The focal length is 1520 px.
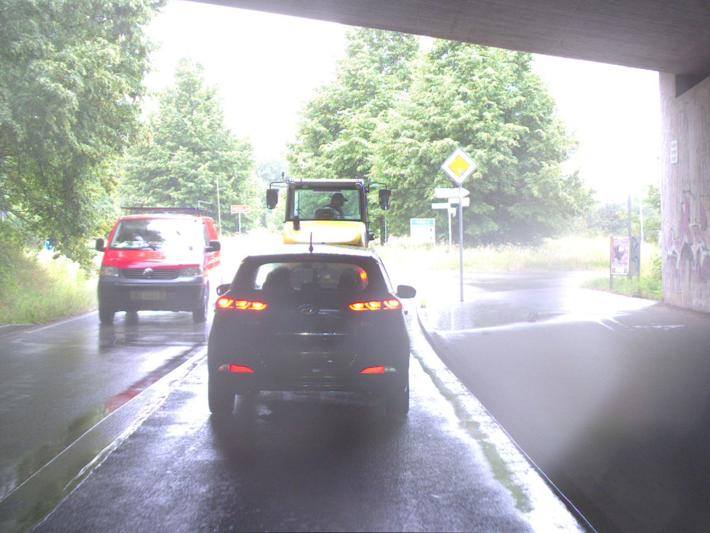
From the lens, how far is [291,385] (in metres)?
12.2

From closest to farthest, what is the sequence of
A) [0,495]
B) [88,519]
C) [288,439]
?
[88,519] < [0,495] < [288,439]

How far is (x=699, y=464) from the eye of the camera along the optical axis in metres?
9.52

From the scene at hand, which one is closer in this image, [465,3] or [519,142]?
[465,3]

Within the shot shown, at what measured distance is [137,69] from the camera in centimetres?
2987

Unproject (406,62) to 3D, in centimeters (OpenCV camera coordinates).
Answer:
(244, -962, 7236)

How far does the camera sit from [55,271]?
38190mm

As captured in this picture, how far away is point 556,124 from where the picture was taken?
203 feet

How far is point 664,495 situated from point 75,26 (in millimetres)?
23740

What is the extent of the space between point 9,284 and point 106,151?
5.58 metres

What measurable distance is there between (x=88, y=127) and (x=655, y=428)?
2068 cm

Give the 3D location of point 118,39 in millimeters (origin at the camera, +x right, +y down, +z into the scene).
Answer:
(-4580, -4368, 29433)

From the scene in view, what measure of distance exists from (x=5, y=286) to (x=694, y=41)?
1568 centimetres

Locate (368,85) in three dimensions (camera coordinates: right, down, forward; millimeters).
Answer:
(631, -8419, 71484)

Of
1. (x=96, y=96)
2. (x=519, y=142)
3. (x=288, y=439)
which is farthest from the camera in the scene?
(x=519, y=142)

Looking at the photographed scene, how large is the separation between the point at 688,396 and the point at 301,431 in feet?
11.8

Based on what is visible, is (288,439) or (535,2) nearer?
(288,439)

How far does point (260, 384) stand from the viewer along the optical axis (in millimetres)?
12169

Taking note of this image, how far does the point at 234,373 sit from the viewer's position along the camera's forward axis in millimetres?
12368

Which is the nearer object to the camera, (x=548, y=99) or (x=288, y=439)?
(x=288, y=439)

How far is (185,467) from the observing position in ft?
33.9

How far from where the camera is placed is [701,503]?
26.7ft

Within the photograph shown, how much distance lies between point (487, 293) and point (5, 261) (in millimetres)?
10322
